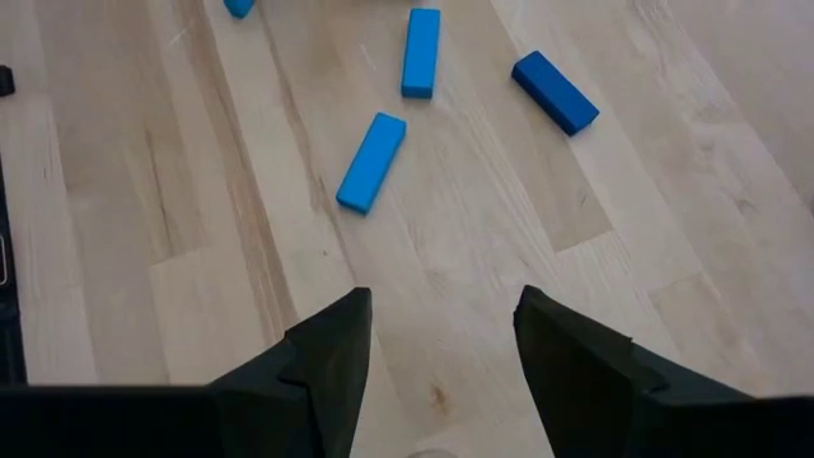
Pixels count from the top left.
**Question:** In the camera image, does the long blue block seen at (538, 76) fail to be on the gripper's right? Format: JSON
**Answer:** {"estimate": "no"}

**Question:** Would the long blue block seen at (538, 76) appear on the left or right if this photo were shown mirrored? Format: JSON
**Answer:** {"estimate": "left"}

